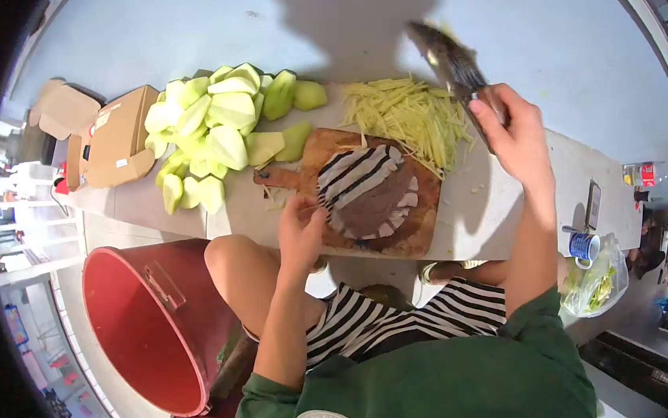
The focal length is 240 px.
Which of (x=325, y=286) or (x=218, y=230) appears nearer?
(x=218, y=230)

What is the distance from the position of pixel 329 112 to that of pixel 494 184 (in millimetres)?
436

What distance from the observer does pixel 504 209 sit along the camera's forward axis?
1.648ft

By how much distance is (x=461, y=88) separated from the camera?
0.817ft

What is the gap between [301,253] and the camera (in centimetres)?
33.0

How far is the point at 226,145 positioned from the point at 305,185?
0.594 feet

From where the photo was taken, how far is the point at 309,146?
18.97 inches

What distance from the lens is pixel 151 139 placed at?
47.6cm

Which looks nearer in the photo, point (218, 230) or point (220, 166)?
point (220, 166)

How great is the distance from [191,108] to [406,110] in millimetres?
445

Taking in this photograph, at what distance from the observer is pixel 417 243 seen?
1.586 feet

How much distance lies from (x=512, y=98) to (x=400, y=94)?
0.930 ft

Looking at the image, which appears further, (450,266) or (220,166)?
(450,266)

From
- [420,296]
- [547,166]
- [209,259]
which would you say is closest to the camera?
[547,166]

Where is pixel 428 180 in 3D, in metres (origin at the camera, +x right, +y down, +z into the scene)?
(0.195, -0.060, 0.475)

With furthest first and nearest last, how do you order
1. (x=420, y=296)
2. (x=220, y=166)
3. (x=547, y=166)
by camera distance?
1. (x=420, y=296)
2. (x=220, y=166)
3. (x=547, y=166)

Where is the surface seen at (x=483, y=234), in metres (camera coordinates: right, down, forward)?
(0.360, 0.064, 0.507)

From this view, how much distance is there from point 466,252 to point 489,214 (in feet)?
0.371

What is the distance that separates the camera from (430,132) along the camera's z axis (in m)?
0.435

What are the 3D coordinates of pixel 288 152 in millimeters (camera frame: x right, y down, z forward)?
(-97, -117, 495)

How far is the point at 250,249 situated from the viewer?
413 millimetres

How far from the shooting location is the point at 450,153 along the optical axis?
0.487 m

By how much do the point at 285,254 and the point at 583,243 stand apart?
82.2 cm
